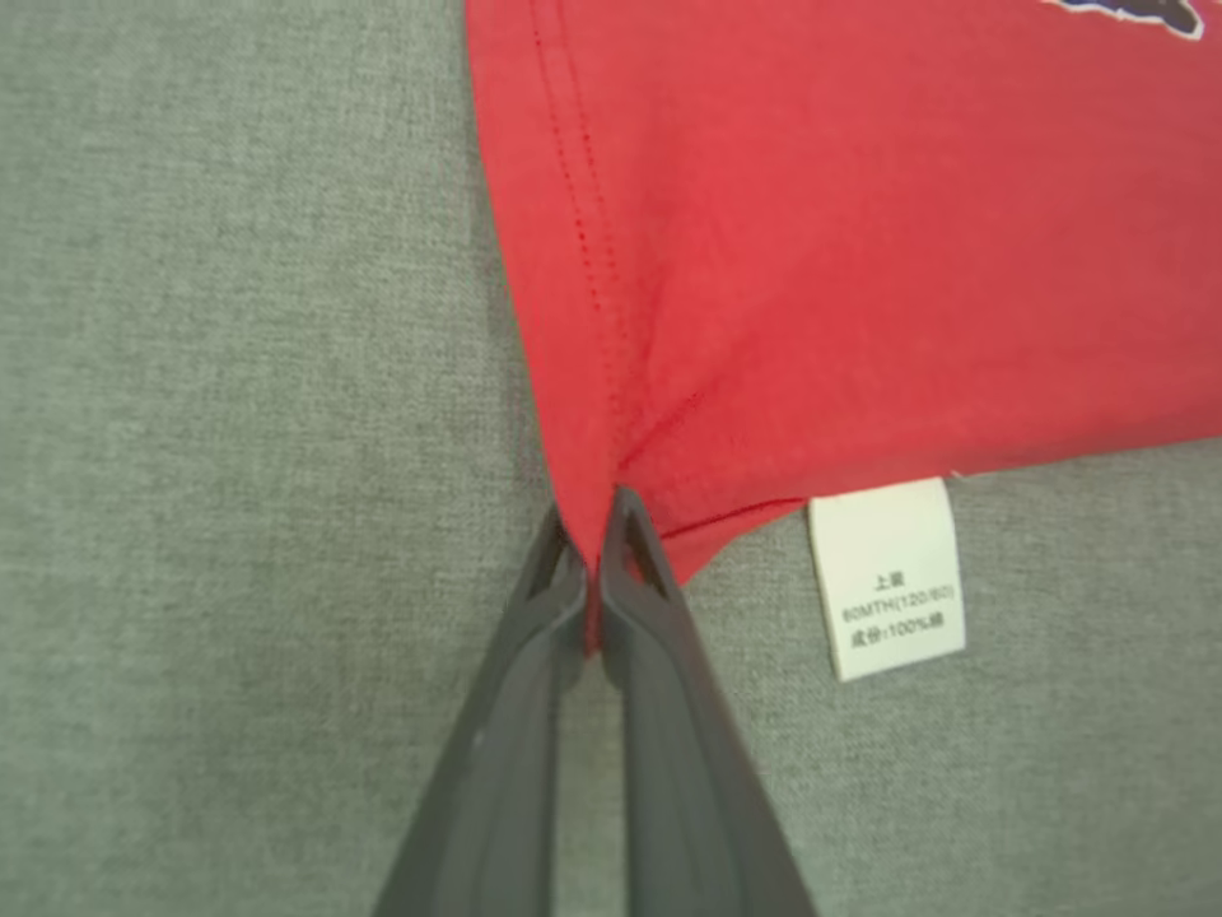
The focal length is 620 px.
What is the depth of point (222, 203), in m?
0.099
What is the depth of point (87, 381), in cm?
8.9
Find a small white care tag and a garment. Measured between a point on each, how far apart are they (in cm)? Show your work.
Small white care tag: pixel (878, 530), depth ≈ 10.6 cm
Garment: pixel (936, 237), depth ≈ 11.9 cm
Difference across the image ≈ 5.8 cm
Depth difference = 11.9 − 10.6 = 1.3 cm
Straight-line distance = √(difference across the image² + depth difference²) = √(5.8² + 1.3²) = 5.9 cm
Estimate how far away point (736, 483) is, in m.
0.103
